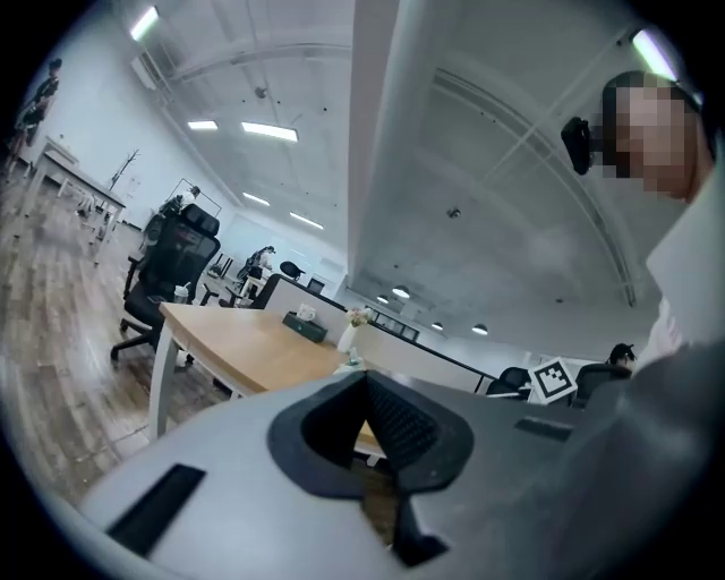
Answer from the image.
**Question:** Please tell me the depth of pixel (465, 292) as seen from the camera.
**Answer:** 200.9 inches

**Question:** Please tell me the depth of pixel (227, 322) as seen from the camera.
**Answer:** 20.6 inches

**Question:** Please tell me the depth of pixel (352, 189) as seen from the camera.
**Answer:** 68.4 inches

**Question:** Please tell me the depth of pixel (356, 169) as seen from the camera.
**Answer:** 56.0 inches

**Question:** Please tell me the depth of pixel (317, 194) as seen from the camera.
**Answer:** 171.5 inches

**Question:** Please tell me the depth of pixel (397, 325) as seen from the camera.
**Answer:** 254.6 inches

